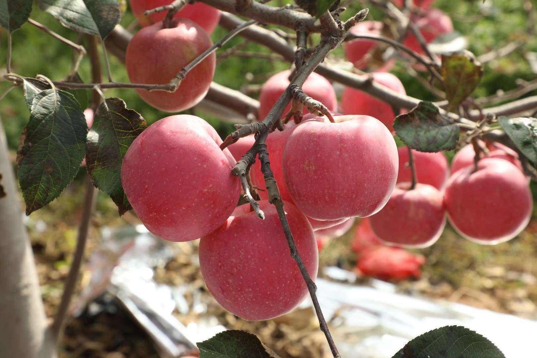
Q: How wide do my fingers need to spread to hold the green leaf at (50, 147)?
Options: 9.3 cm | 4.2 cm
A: 4.2 cm
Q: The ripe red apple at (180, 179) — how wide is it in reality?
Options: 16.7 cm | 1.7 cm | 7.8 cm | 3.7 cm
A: 7.8 cm
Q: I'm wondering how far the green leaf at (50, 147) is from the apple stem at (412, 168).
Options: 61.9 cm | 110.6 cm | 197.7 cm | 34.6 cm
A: 34.6 cm
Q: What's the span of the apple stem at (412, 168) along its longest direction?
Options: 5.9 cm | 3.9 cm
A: 3.9 cm
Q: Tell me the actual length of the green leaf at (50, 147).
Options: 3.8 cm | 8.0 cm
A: 8.0 cm
